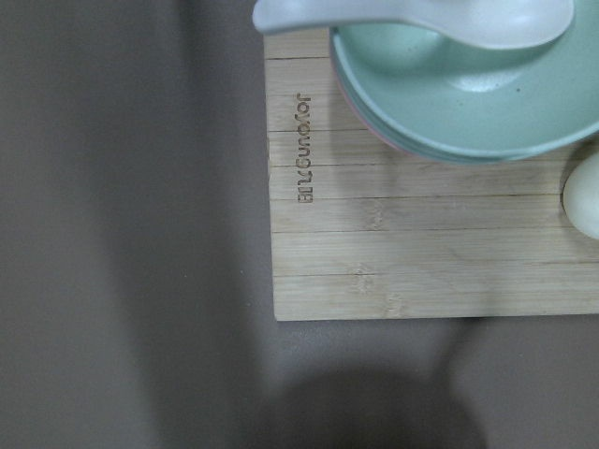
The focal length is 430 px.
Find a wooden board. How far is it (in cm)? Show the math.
Pixel: (391, 234)
Endpoints: (269, 176), (571, 169)
Size in the image = √((571 − 269)² + (176 − 169)²) = 302 px
Actual size ≈ 20.0 cm
Depth = focal length × actual size ÷ size in the image = 430 × 20.0 ÷ 302 = 28.5 cm
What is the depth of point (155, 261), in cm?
31.5
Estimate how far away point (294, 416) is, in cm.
33.6
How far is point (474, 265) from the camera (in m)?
0.298
